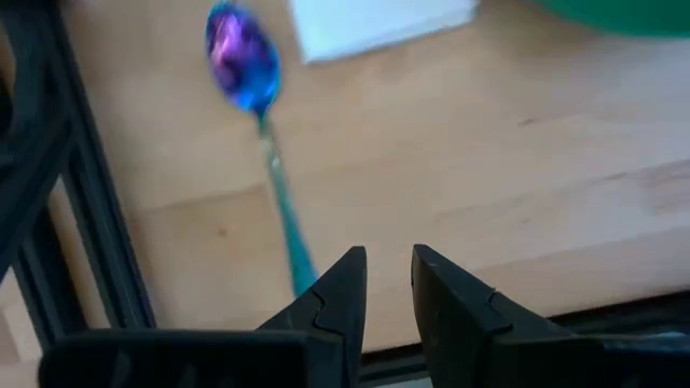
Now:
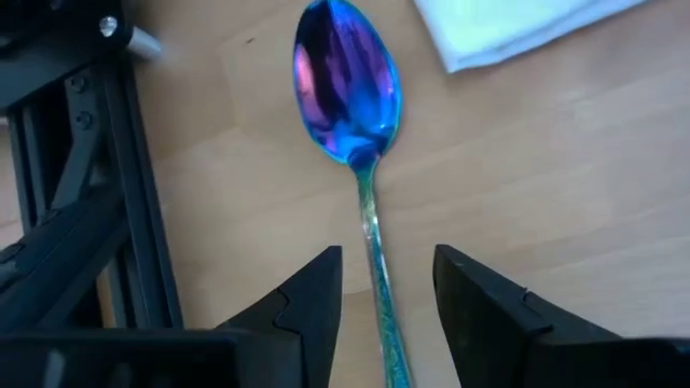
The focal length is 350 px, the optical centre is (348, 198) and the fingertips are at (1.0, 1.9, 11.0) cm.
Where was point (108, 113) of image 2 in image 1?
[43, 42]
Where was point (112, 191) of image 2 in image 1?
[61, 114]
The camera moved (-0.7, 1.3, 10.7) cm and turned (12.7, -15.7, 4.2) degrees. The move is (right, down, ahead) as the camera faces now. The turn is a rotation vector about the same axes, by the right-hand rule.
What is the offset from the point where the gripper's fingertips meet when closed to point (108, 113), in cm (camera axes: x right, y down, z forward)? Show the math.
Same point in image 1: (43, 42)
Lens distortion: small
Without the rotation = (43, 42) rotated by (-12.7, 15.7, -4.2) degrees = (188, 160)
Disparity in x = 188 - 108 = 80 px
Pixels from centre = 188 - 348 = -160 px
Depth = (focal length × move right - pixels from centre × move ahead) / disparity = (350 × (-0.7) - (-160) × 10.7) / 80 = (-245 - (-1712)) / 80 = 1467 / 80 = 18.3 cm
Right of the camera = (x - centre x) × depth / focal length = (108 - 348) × 18.3 / 350 = -12.5 cm
Down from the camera = (y - centre y) × depth / focal length = (113 - 198) × 18.3 / 350 = -4.4 cm
Offset = (right, down, depth) - fingertips = (-12.5, -4.4, 18.3) - (1.0, 1.9, 11.0) = (-13.5, -6.3, 7.3) cm
Between the fingers? no
